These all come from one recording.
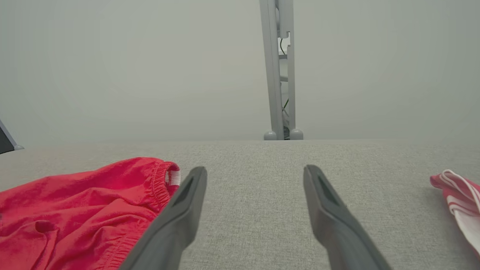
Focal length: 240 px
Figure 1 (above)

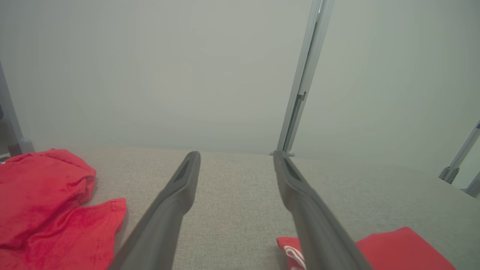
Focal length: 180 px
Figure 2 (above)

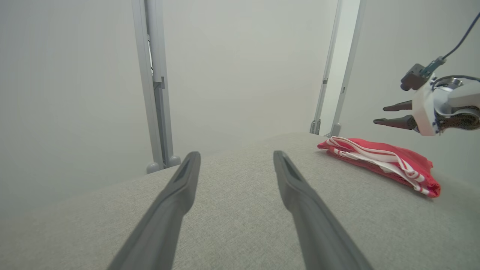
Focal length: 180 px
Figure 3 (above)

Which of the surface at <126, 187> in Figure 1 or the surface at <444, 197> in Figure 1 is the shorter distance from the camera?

The surface at <444, 197> in Figure 1.

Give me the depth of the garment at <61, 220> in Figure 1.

Approximately 23.2cm.

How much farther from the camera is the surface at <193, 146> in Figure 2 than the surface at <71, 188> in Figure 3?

26.9cm.

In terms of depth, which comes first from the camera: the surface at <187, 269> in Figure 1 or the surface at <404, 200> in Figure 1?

The surface at <187, 269> in Figure 1.

